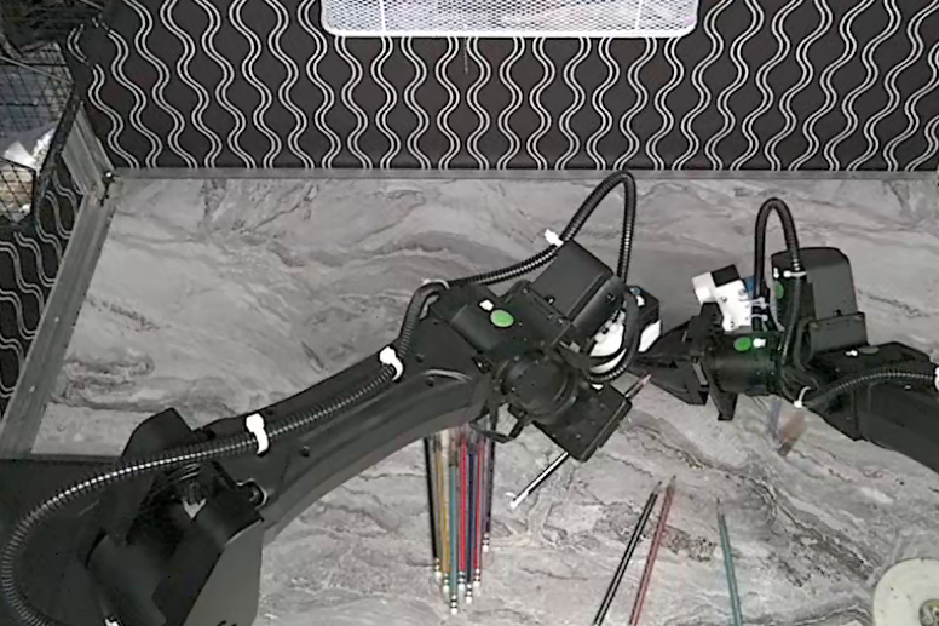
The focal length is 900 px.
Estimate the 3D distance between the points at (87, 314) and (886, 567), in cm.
92.8
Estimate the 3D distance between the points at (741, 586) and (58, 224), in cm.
94.6
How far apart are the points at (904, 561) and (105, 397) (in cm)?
86.3
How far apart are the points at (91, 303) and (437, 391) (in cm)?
69.8
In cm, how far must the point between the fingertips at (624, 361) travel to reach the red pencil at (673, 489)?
16.6
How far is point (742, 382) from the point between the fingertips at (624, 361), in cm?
12.6
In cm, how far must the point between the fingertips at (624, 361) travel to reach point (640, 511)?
16.6
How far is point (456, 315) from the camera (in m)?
0.604
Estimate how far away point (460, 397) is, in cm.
57.0
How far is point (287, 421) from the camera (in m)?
0.509
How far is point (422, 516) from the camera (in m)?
0.927
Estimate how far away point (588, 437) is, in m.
0.733
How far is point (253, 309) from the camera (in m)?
1.092
